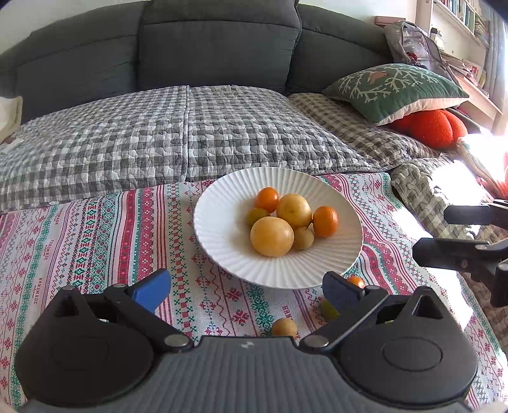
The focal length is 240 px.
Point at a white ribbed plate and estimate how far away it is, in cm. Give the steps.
Position in the image: (223, 207)
Edges: (195, 207), (361, 249)
Size in the image = √((361 - 195)² + (249 - 207)²) = 171 px
Real size ≈ 20.4 cm
Distance from the camera = focal length × real size / size in the image = 240 × 20.4 / 171 = 28.6 cm
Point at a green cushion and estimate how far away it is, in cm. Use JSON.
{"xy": [385, 93], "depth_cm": 46.1}
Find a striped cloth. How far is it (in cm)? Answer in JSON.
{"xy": [92, 244], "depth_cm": 27.2}
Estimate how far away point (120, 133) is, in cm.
37.9
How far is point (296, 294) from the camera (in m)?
0.250
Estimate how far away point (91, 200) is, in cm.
32.4
